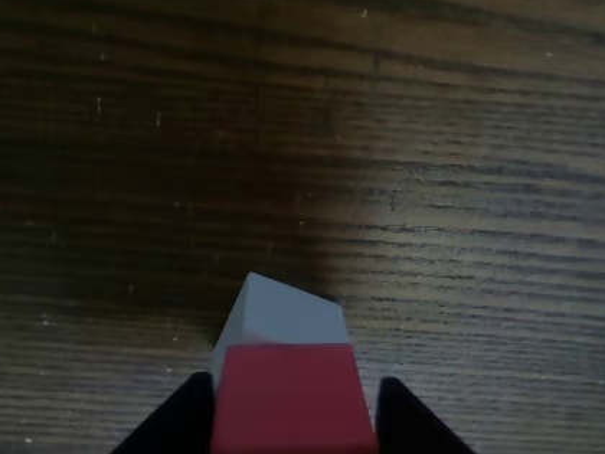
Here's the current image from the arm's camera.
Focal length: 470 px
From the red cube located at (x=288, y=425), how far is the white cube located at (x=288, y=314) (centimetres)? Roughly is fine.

4

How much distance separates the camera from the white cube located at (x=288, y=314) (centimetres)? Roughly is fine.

11

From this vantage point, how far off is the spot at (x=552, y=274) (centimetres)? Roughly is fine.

12

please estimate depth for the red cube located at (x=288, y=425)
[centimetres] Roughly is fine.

7

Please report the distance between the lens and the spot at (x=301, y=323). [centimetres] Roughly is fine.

11

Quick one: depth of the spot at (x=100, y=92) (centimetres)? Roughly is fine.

10

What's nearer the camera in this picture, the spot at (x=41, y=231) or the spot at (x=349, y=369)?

spot at (x=349, y=369)

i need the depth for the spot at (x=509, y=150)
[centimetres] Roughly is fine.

11

